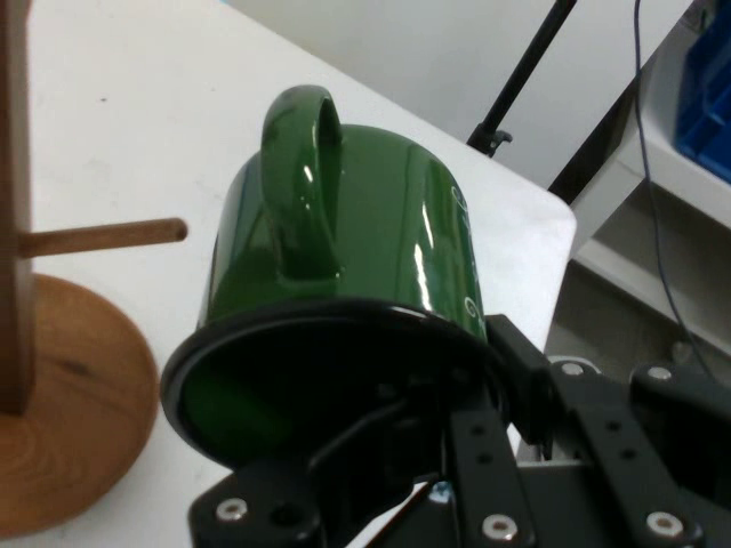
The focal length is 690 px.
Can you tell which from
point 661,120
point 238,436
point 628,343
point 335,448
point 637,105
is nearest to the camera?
point 335,448

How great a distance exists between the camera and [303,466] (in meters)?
0.121

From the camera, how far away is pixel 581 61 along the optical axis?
959 mm

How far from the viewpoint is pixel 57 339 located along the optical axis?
375 millimetres

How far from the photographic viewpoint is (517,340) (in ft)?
0.561

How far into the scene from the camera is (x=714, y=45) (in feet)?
3.371

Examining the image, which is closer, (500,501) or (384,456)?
(500,501)

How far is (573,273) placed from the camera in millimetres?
1536

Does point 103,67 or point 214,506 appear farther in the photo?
point 103,67

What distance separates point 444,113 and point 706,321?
2.013 feet

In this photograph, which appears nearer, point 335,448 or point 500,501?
point 500,501

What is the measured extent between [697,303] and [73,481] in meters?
1.196

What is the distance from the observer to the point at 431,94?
3.477 feet

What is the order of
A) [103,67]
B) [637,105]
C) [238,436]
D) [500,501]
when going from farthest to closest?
[637,105], [103,67], [238,436], [500,501]

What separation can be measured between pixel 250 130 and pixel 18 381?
0.971 ft

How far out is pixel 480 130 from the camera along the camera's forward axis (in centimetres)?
80.8

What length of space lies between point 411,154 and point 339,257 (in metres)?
0.052

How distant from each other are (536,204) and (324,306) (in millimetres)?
532

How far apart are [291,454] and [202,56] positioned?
52.8 cm

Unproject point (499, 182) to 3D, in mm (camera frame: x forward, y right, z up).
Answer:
(640, 123, 84)

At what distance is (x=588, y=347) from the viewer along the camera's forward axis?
1.406m

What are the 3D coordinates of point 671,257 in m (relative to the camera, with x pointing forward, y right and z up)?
(1.342, 0.587, 0.030)

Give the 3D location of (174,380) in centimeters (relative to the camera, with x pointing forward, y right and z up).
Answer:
(15.3, -4.2, -2.4)
